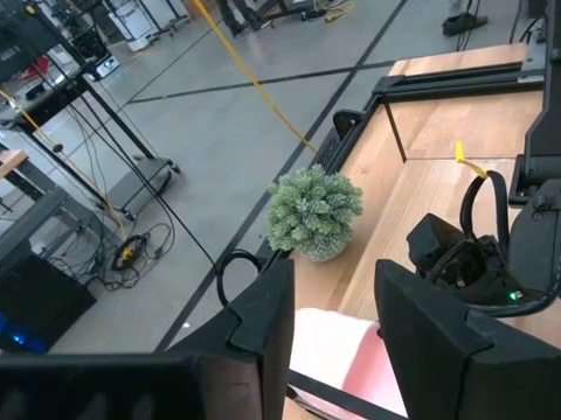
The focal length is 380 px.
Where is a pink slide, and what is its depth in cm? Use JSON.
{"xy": [340, 356], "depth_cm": 37.5}
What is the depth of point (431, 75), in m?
0.82
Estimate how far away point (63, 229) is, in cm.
266.2
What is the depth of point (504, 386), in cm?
5.0
